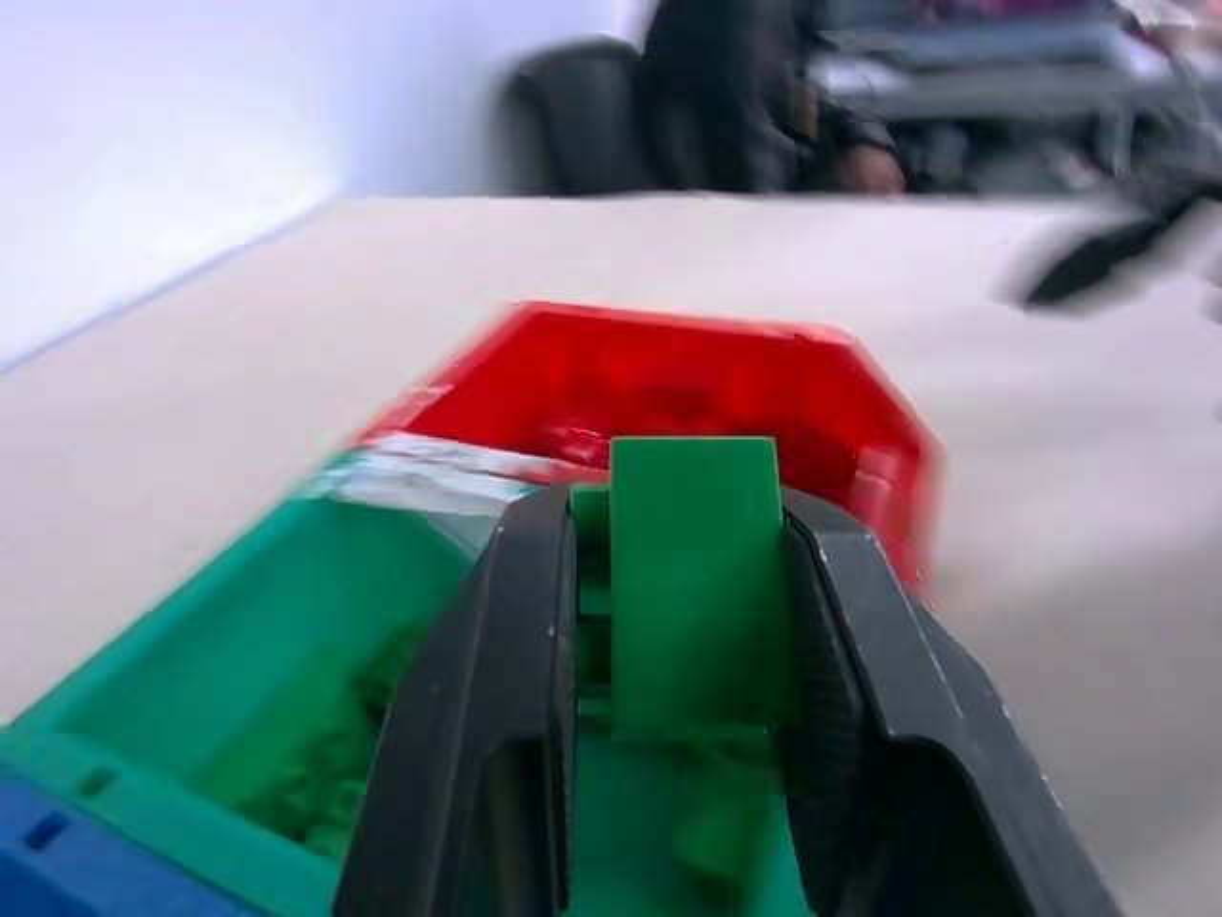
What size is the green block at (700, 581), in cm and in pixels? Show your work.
Real size ≈ 3.2 cm
Edge pixels: (697, 438), (705, 736)
Apparent size = √((705 − 697)² + (736 − 438)²) = 298 px
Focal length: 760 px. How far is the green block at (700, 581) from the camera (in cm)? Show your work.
Distance from the camera = focal length × real size / apparent size = 760 × 3.2 / 298 = 8.2 cm
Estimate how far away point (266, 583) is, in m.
0.224
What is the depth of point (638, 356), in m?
0.318
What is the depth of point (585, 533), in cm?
8.7
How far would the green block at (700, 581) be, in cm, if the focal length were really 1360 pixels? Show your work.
Distance from the camera = focal length × real size / apparent size = 1360 × 3.2 / 298 = 14.6 cm
